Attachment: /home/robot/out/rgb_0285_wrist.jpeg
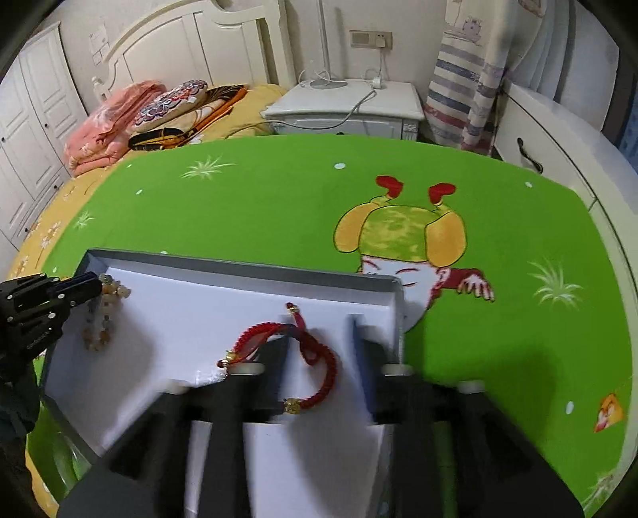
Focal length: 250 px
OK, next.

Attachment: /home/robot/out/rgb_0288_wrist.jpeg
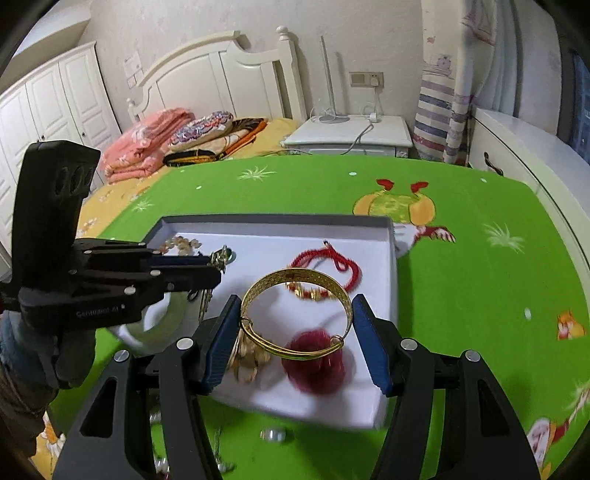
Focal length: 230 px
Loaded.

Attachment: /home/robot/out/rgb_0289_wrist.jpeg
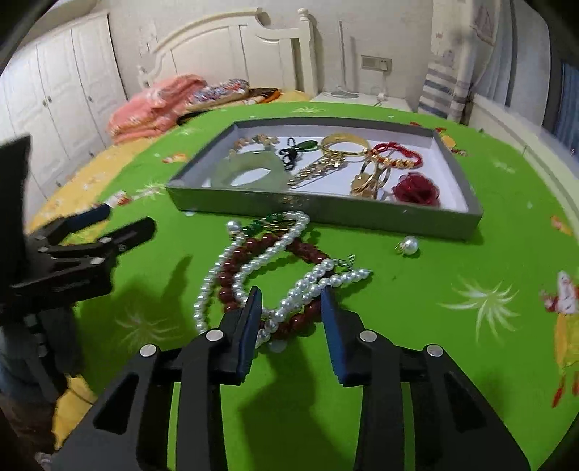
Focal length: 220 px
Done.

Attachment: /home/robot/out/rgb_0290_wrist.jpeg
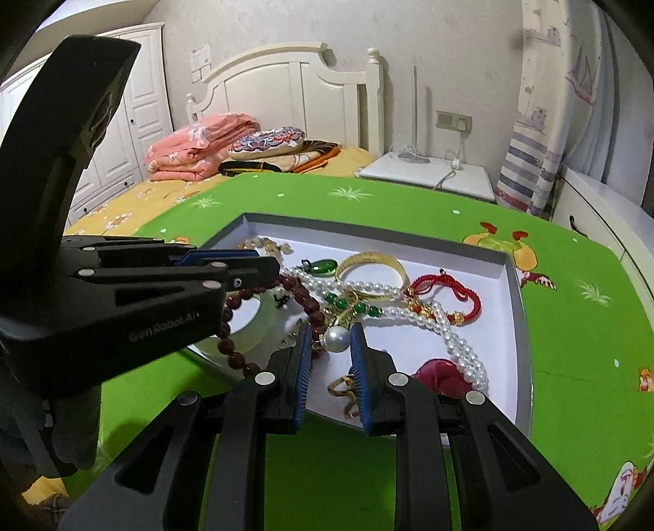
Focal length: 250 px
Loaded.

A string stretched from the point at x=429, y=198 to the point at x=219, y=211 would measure 33.4 cm.
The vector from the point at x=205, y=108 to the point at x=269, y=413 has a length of 211.9 cm.
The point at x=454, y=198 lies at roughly 35.6 cm from the camera.
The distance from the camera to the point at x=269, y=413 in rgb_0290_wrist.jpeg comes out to 6.5 cm.
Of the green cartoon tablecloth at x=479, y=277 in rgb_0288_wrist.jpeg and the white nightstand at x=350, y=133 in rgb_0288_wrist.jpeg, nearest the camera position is the green cartoon tablecloth.
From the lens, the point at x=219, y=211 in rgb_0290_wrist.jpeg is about 37.7 cm away.
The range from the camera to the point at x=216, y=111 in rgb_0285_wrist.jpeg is 77.8 cm.
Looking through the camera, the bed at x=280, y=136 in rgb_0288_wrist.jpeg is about 99.1 cm away.
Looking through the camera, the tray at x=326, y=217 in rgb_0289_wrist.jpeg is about 17.4 cm away.
